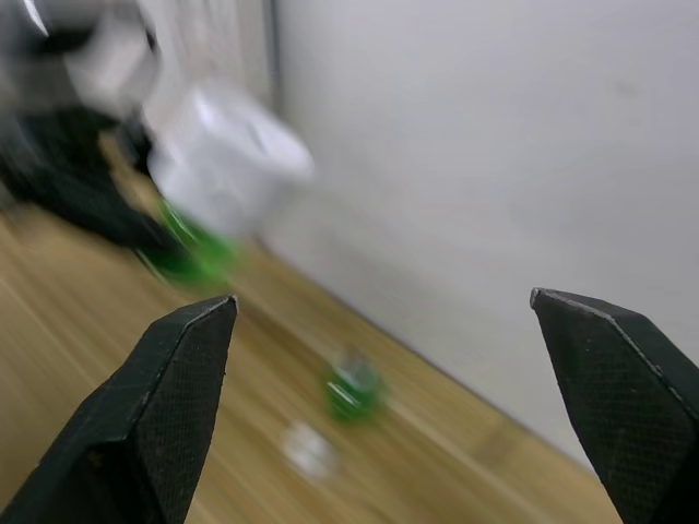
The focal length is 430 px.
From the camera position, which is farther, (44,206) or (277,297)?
(277,297)

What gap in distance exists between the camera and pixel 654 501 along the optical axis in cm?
6.2

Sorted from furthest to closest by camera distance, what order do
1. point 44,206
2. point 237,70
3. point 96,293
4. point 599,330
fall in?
1. point 96,293
2. point 237,70
3. point 44,206
4. point 599,330

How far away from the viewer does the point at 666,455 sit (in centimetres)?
6.1

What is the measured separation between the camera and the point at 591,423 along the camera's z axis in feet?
0.252

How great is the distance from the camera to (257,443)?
30.8 centimetres

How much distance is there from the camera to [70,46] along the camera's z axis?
0.635ft

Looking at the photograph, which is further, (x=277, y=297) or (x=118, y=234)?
(x=277, y=297)

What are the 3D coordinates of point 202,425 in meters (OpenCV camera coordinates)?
(-0.027, 0.030, 0.078)

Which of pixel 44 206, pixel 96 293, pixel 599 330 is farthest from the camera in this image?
pixel 96 293

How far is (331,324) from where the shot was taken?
38.4 centimetres

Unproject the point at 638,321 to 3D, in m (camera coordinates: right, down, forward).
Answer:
(0.051, 0.011, 0.075)

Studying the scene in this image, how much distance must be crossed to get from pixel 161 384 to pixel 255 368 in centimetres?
29.6

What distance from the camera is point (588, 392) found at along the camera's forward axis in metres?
0.078

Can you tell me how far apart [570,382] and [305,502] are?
0.841 feet

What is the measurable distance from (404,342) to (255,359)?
13.4 centimetres

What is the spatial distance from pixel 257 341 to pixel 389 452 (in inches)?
5.54

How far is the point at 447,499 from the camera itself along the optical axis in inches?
11.67

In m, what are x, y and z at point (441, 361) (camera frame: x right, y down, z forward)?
(0.081, 0.088, 0.374)

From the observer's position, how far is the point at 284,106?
12.26 inches

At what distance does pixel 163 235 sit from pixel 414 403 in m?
0.235

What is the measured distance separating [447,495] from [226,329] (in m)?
0.271
